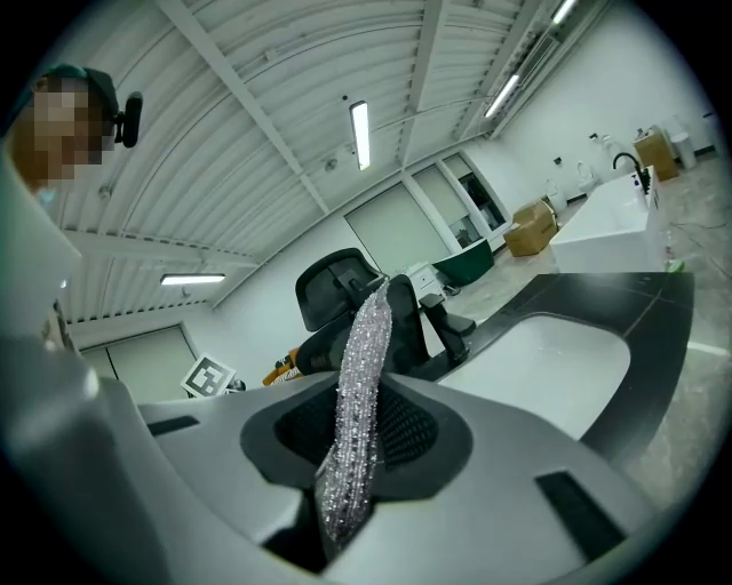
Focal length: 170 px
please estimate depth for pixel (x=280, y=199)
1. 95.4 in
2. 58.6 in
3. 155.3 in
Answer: 1. 95.4 in
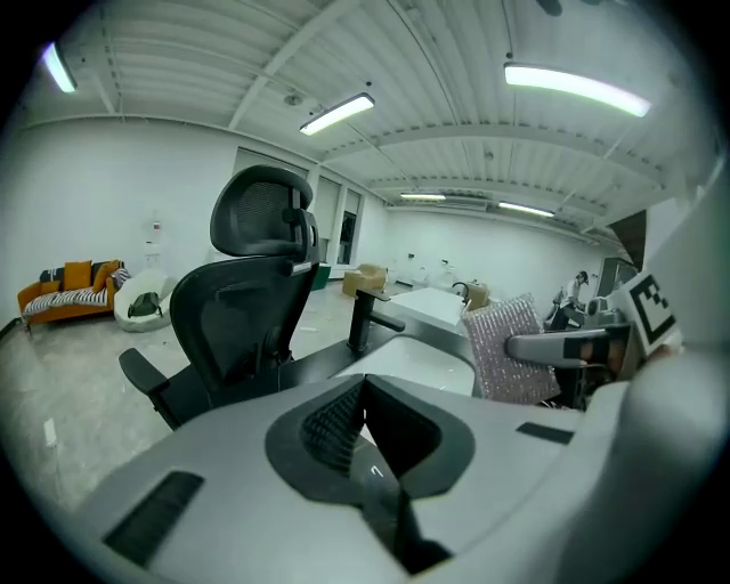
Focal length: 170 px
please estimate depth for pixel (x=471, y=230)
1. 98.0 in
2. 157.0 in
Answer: 2. 157.0 in
